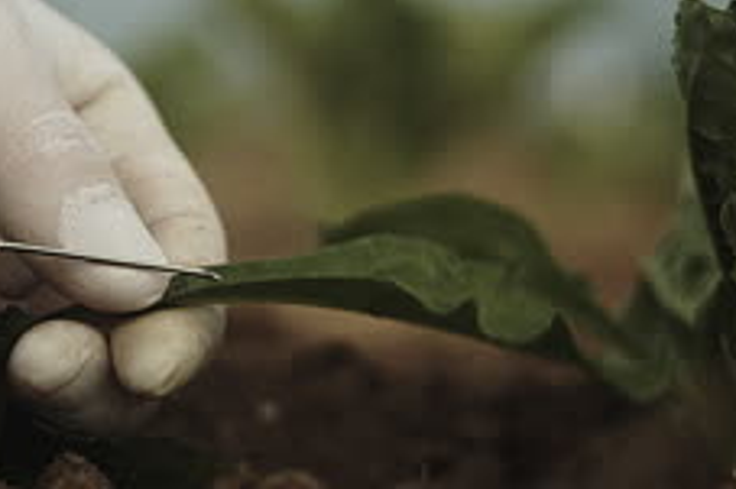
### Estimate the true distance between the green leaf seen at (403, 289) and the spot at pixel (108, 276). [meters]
About 0.058 metres.

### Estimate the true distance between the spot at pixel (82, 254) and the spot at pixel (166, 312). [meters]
About 0.022 metres.

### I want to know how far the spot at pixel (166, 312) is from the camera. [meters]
About 0.479 metres.

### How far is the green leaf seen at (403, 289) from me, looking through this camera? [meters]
About 0.467 metres.

